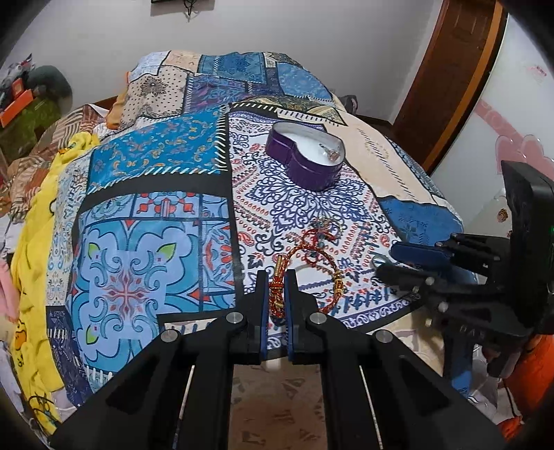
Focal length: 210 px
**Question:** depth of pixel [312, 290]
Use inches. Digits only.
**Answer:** 6.2

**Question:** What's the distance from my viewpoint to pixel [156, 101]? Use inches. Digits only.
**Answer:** 17.5

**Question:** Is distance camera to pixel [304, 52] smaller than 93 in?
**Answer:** Yes

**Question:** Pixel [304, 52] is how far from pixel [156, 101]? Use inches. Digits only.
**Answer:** 52.2

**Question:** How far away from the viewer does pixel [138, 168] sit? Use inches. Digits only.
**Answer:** 8.4

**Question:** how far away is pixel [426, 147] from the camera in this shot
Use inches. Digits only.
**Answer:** 59.4

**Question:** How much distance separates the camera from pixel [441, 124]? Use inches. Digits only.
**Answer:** 50.5

